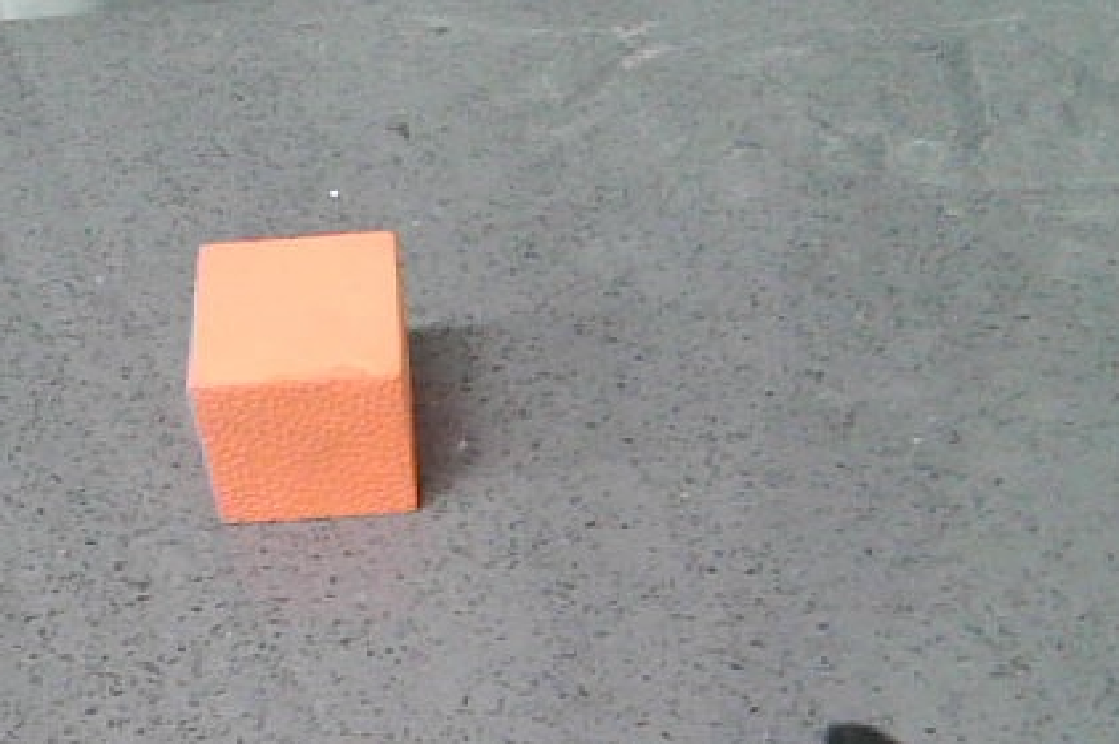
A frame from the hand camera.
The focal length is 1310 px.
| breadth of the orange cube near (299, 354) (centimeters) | 5.9 |
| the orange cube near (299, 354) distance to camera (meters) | 0.359 |
